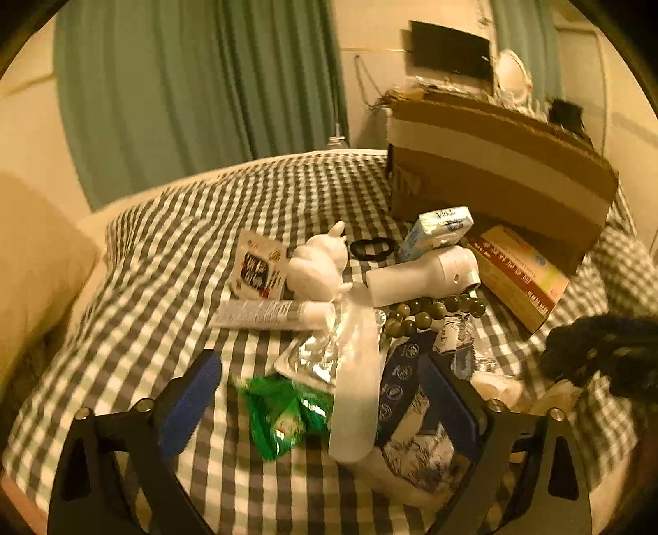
toward the white tube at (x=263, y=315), the camera-relative depth direction for the green packet: farther
Sliding the white tube over to the green packet would move it in the image in this vertical direction: down.
